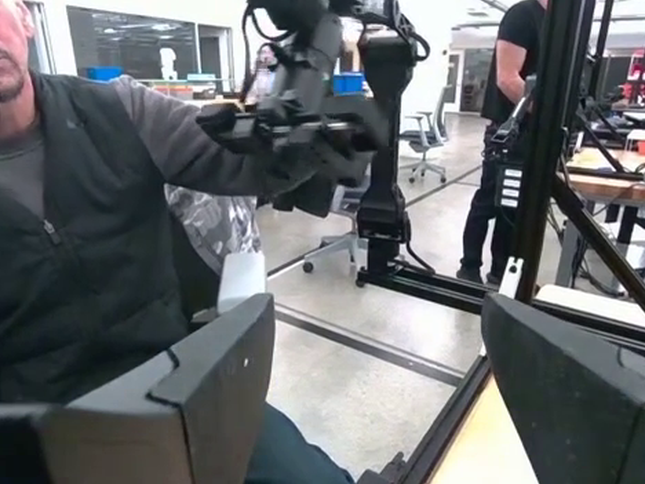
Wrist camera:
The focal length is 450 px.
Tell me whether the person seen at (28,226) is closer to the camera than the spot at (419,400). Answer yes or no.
yes
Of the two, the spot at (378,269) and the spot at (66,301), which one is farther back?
the spot at (378,269)
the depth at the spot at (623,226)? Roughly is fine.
~296 centimetres
